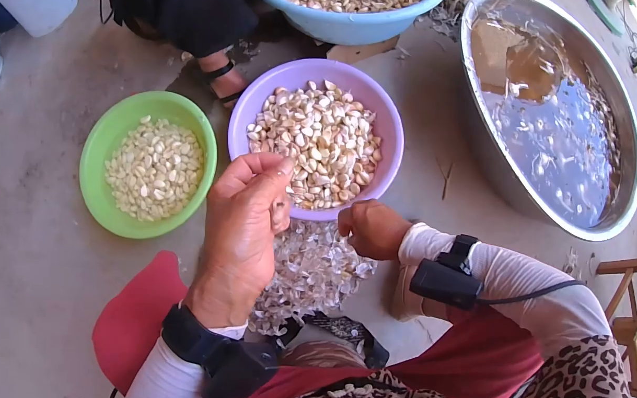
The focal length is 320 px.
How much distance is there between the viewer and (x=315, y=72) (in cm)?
70.4

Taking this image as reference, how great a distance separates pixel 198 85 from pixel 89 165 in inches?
13.97

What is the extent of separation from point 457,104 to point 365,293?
1.782ft

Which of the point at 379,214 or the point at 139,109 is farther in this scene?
the point at 139,109

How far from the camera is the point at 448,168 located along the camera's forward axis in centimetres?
76.1

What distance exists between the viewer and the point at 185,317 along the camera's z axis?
213 millimetres

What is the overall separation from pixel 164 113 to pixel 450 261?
2.278 feet

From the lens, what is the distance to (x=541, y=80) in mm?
685

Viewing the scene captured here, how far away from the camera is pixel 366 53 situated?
2.597 feet

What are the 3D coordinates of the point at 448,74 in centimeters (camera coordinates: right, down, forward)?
(38.2, -34.4, 81.3)

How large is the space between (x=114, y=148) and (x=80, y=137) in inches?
5.86

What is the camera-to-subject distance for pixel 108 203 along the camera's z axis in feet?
1.99

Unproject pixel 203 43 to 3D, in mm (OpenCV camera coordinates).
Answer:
(-201, -275, 491)

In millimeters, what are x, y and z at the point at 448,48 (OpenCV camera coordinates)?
(407, -444, 838)

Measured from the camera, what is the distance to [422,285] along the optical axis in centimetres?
29.5

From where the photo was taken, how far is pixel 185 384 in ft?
0.69

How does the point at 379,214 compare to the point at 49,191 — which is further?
the point at 49,191

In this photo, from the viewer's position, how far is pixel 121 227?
58.7cm

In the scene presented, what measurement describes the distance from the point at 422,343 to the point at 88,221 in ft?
2.84

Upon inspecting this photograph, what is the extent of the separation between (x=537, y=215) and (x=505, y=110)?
349 mm
